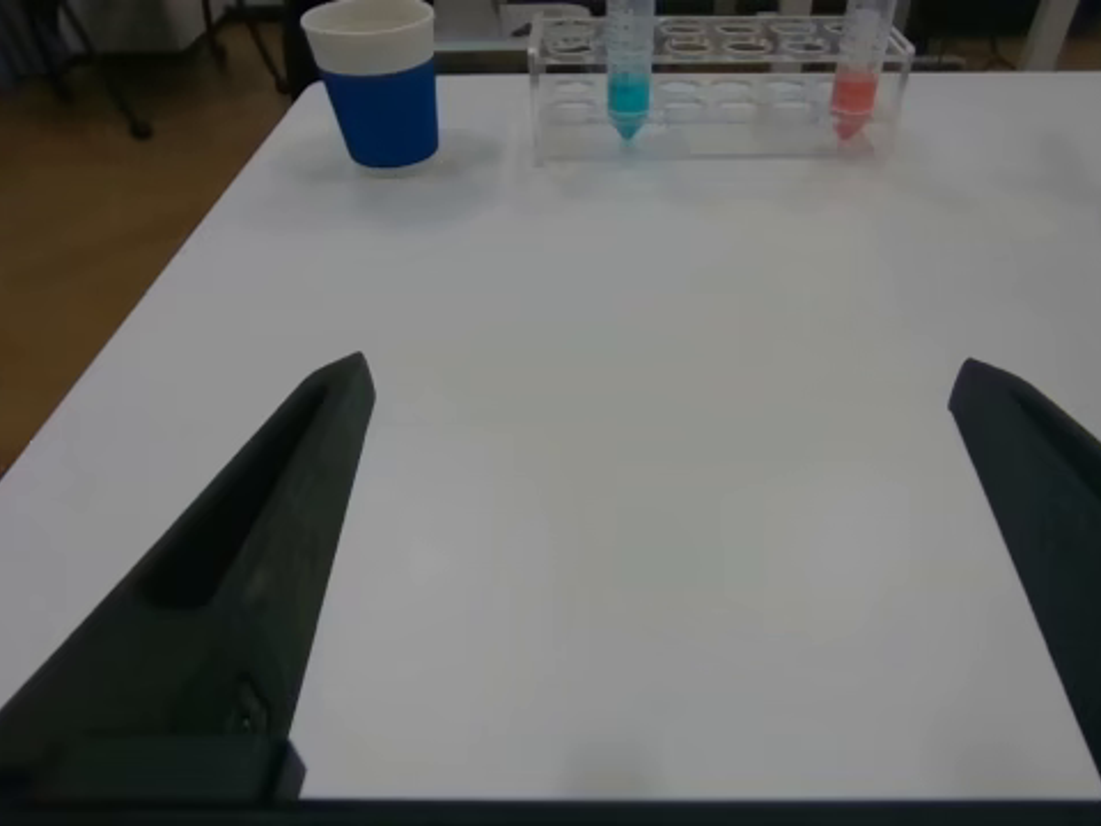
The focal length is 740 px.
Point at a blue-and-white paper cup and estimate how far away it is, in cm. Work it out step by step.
Location: (370, 35)
Endpoints: (327, 86), (435, 81)
Size in the image = √((435 - 327)² + (86 - 81)²) = 108 px
Real size ≈ 6.4 cm
Depth = focal length · real size / size in the image = 740 · 6.4 / 108 = 43.9 cm
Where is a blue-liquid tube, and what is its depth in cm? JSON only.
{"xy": [625, 92], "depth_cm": 47.2}
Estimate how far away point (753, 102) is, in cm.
54.5
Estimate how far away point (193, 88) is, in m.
2.545
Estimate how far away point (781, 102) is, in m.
0.547
